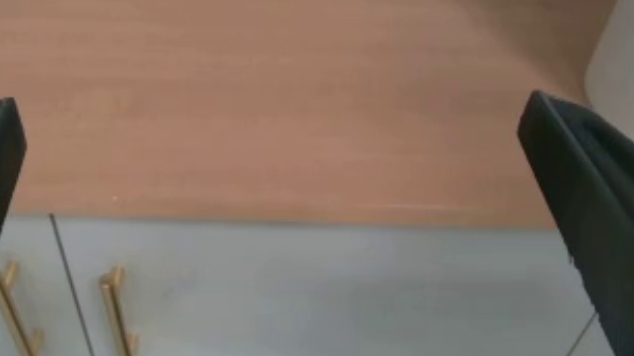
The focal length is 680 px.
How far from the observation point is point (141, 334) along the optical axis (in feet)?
1.850

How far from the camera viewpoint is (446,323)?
570mm

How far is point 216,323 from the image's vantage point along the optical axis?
0.556m

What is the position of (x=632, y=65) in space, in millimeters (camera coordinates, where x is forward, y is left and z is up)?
(482, -208, 76)

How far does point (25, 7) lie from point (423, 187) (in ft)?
1.245

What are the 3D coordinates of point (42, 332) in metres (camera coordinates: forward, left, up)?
(0.555, 0.233, -0.131)

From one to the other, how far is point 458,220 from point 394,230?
4.2 centimetres

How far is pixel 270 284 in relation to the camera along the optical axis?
1.675ft

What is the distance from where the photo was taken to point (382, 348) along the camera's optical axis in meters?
0.598

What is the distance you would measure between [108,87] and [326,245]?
200mm

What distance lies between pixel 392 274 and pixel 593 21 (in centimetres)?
30.1

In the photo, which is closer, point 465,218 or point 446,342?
point 465,218

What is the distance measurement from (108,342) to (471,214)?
327mm

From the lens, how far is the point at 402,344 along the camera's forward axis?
59.6cm

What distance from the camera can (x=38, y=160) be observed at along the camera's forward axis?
17.09 inches

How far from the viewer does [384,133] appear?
0.488m

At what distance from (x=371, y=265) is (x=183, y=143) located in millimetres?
160

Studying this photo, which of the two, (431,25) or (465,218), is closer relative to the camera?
(465,218)

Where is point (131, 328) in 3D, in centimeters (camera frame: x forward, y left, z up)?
(55.4, 15.5, -12.5)

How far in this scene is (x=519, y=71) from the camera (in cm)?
55.8
